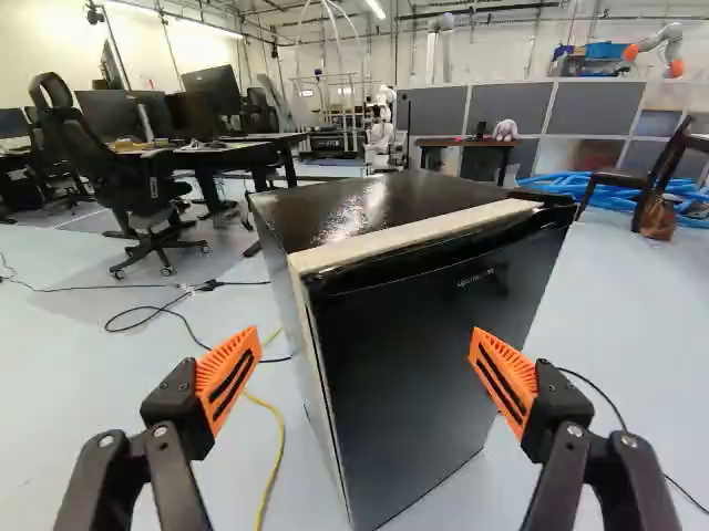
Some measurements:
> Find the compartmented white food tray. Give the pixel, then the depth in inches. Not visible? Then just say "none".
none
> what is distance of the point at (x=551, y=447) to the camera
Around 3.9 in.
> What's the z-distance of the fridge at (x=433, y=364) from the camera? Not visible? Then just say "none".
Around 16.9 in.
